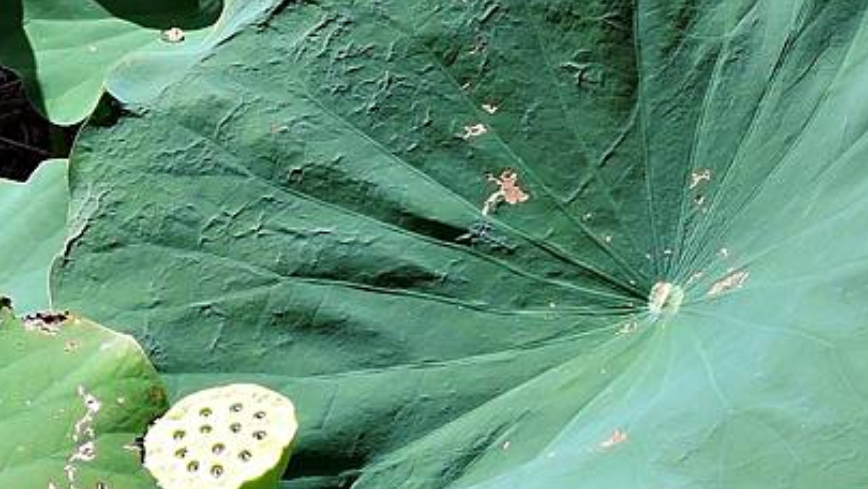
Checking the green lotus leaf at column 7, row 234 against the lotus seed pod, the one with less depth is the lotus seed pod.
